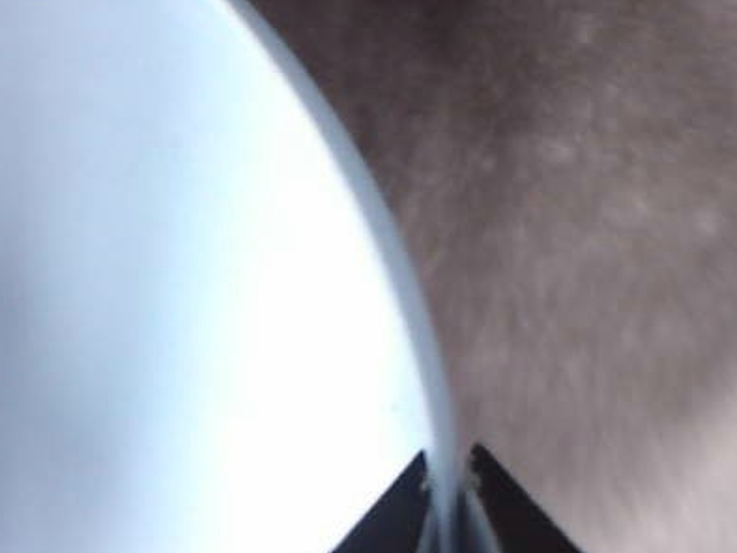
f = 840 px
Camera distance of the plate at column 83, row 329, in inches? Approx. 7.9 inches
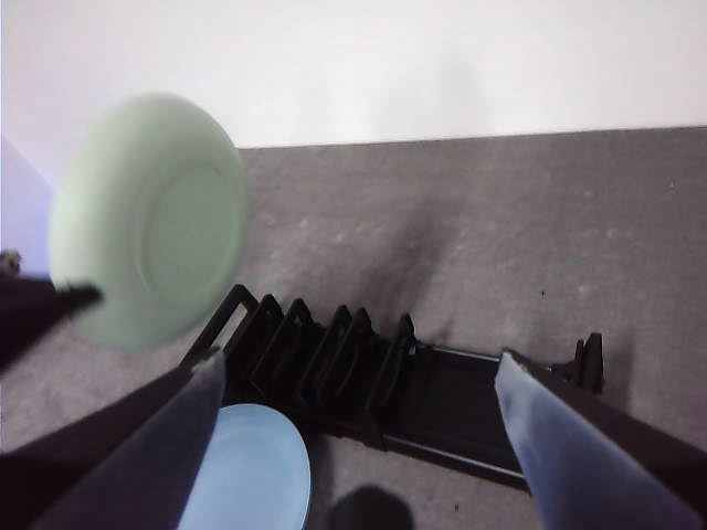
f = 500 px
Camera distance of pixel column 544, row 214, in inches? Approx. 24.3 inches
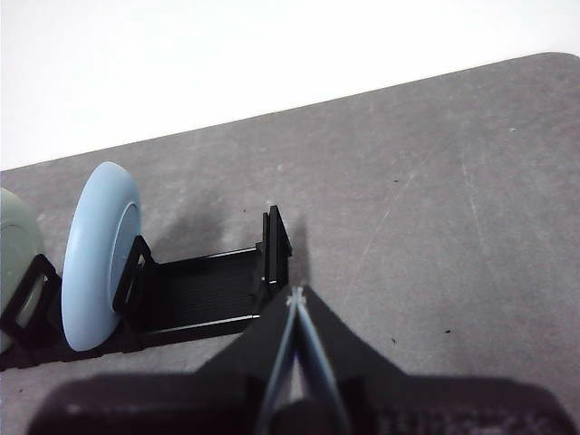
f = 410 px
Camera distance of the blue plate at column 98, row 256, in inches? Approx. 14.3 inches
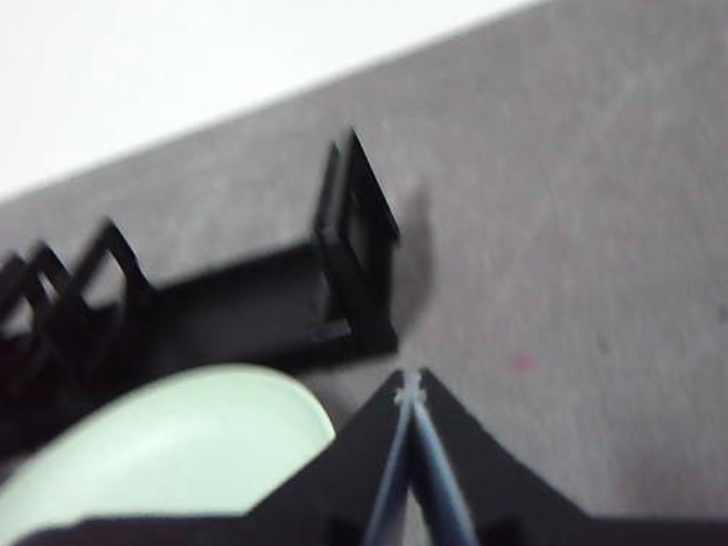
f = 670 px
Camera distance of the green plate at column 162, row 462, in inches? Approx. 14.1 inches
